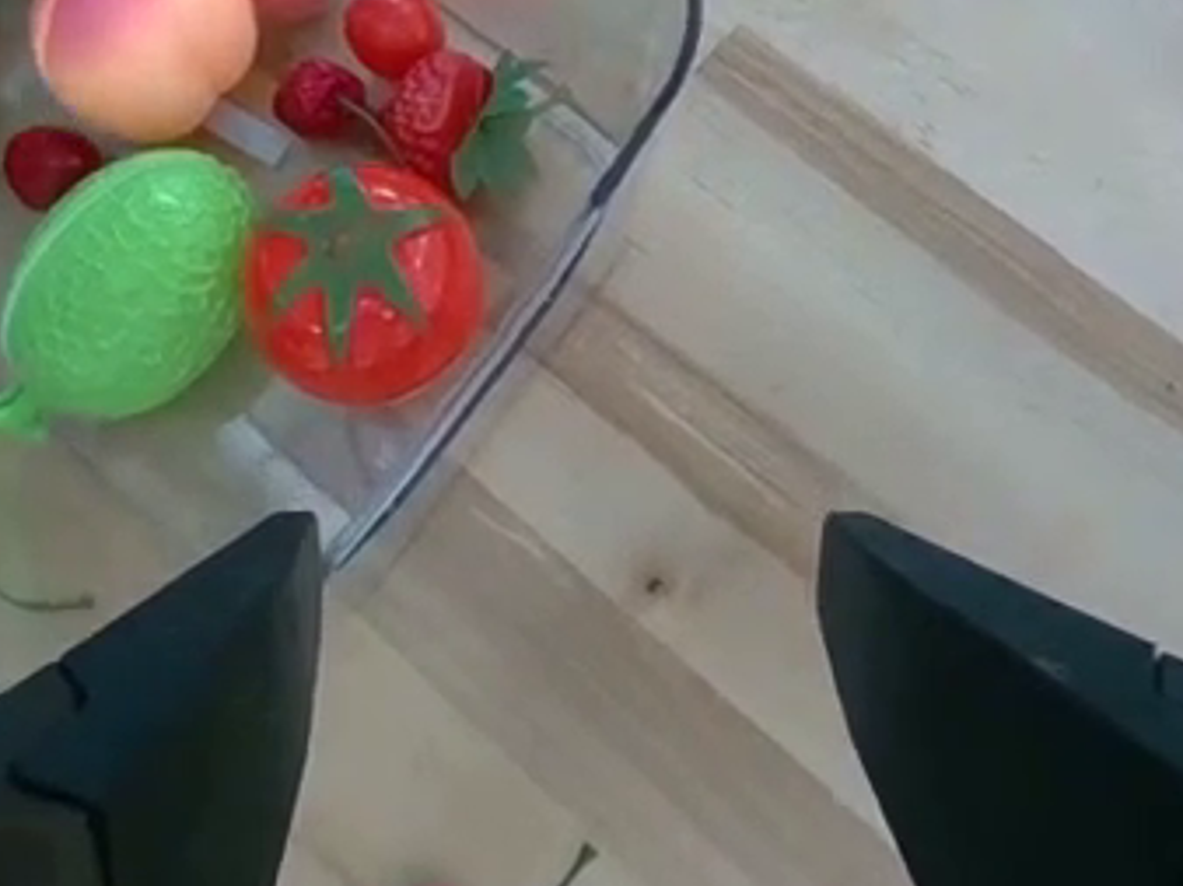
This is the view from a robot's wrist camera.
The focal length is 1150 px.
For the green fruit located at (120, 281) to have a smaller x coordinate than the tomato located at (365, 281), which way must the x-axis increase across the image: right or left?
right
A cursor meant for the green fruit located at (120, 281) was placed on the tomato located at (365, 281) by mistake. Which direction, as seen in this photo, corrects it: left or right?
left
